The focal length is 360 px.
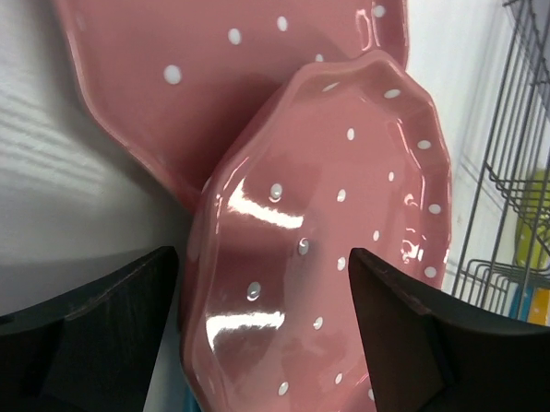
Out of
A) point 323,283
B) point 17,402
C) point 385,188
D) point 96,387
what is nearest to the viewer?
point 17,402

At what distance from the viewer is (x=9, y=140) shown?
0.11 meters

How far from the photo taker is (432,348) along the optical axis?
0.239ft

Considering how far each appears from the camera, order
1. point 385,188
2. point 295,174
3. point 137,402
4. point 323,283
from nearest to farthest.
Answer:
point 137,402, point 295,174, point 323,283, point 385,188

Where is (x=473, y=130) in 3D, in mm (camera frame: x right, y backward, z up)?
(206, -373, 78)

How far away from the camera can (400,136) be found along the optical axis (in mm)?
206

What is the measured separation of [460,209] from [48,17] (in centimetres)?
37.1

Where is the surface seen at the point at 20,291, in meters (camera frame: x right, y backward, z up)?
(-0.082, -0.114, -0.028)

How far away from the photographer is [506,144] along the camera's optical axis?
0.45 m

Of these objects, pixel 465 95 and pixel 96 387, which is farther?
pixel 465 95

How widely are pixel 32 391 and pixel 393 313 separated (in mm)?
82

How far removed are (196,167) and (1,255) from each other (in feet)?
0.23

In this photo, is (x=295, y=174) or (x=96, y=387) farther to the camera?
(x=295, y=174)

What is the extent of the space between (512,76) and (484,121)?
10.0 cm

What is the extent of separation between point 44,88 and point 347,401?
20.4 centimetres

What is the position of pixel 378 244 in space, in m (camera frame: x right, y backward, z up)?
(0.059, -0.204, -0.022)

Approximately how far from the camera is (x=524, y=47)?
17.79 inches

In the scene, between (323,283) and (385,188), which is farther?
(385,188)

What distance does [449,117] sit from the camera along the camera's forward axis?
32.9 centimetres

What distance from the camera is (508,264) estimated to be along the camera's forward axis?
54.7 cm

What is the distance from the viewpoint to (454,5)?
308 millimetres

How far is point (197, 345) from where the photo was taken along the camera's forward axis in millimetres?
115

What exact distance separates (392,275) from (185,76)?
0.10m
